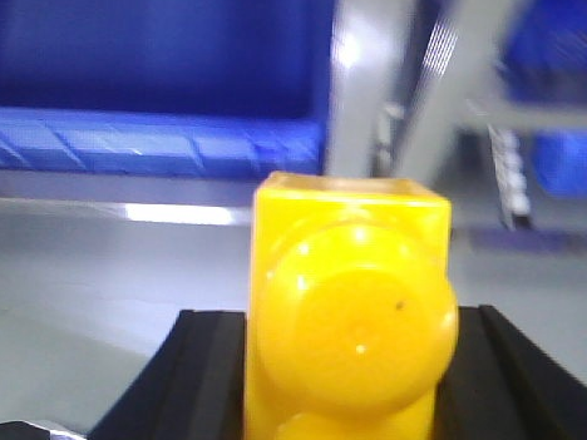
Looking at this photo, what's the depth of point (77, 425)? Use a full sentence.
Point (77, 425) sits 105.1 cm from the camera.

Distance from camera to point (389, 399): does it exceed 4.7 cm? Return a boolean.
True

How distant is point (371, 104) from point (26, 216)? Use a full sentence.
A string stretched from point (26, 216) to point (371, 104) would measure 87.3 cm.

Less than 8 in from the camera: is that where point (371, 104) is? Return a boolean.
False

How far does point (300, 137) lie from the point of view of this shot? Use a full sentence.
Point (300, 137) appears at a camera distance of 61.5 cm.

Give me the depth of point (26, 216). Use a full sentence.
Point (26, 216) is at a depth of 115.2 cm.

